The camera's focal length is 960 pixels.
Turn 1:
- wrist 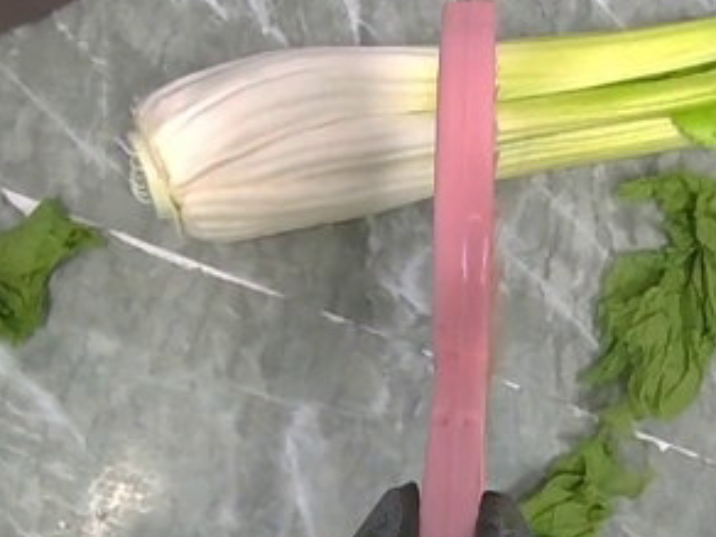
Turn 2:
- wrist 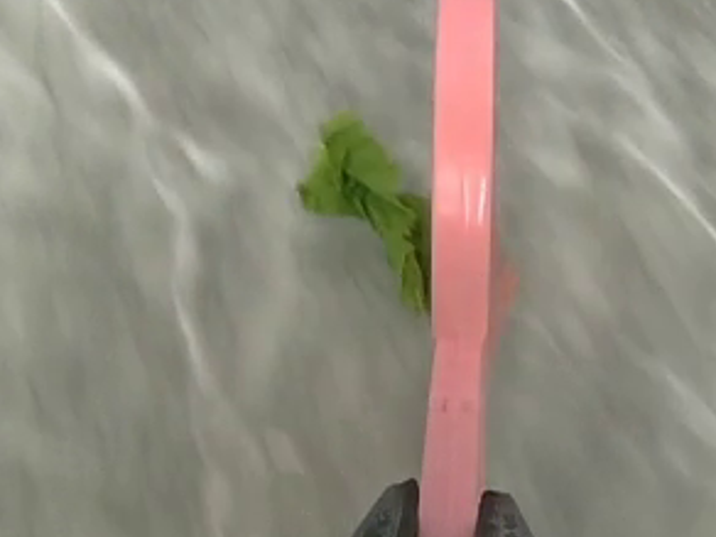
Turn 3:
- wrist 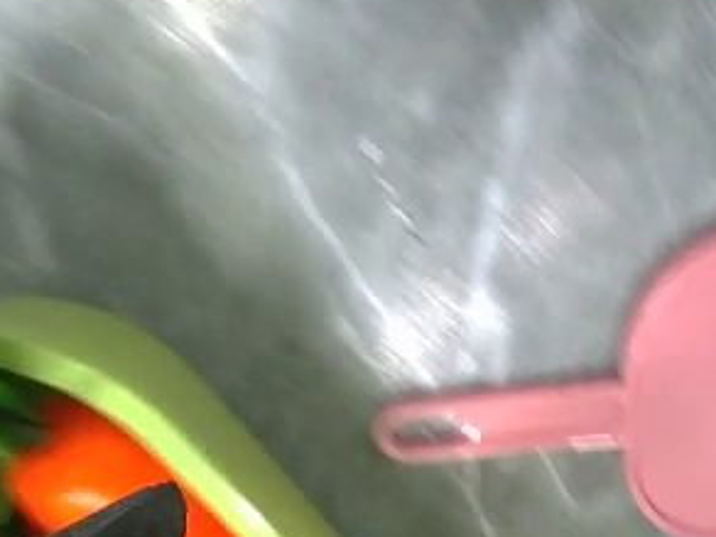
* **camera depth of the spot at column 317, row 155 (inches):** 11.1
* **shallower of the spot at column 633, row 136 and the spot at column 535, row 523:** spot at column 633, row 136
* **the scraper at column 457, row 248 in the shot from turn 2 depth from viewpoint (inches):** 6.2
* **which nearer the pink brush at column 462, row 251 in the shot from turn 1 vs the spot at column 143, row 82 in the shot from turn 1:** pink brush at column 462, row 251 in the shot from turn 1
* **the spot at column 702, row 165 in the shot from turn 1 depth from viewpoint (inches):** 15.3
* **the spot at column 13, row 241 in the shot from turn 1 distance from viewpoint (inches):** 13.5
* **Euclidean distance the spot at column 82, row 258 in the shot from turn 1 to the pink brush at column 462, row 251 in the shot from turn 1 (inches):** 8.8
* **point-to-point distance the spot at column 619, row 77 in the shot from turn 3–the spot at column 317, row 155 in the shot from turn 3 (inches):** 3.4
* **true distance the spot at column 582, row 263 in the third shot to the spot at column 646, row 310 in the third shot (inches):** 1.0
